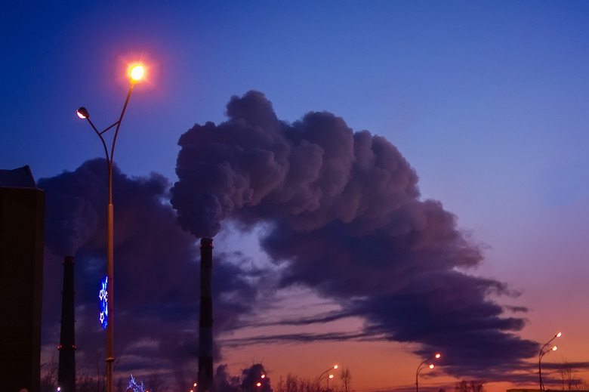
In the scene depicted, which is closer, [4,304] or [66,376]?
[4,304]

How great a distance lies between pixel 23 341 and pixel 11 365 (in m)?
0.87

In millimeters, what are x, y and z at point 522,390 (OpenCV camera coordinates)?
(14127, 12042, 44531)

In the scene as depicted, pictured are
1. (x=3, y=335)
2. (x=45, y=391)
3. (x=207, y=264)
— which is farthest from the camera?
(x=45, y=391)

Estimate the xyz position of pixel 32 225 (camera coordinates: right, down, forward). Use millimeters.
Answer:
(-9109, 1025, 24984)

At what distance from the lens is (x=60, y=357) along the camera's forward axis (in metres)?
63.8

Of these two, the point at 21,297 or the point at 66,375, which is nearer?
the point at 21,297

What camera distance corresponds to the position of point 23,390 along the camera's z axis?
48.8 feet

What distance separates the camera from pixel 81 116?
20.6 metres

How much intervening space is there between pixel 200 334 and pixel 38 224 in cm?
3951

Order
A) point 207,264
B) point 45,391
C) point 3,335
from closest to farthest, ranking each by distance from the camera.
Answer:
point 3,335 < point 207,264 < point 45,391

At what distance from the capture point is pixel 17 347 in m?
24.0

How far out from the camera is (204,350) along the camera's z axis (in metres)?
62.8

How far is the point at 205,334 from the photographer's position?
206 feet

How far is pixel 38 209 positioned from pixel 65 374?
42.5m

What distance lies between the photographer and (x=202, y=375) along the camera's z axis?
208 ft

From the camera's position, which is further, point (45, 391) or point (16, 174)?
point (45, 391)

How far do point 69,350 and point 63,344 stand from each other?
0.73 m

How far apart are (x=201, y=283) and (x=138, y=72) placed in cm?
4616

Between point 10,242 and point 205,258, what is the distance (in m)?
38.7

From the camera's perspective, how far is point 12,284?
2433 centimetres

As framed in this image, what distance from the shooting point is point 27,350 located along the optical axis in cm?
2402

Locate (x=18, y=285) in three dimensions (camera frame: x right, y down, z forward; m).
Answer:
(-9.37, 3.05, 24.38)
